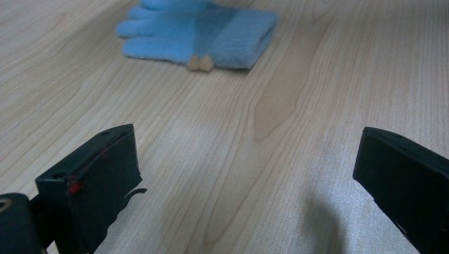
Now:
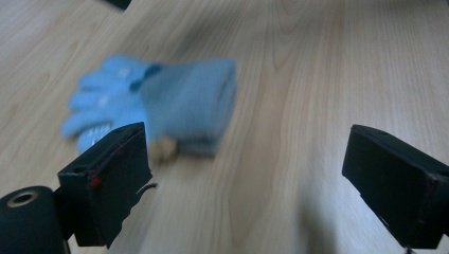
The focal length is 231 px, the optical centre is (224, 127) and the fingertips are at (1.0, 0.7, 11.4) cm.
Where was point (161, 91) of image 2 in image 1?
[211, 23]
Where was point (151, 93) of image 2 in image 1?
[203, 22]
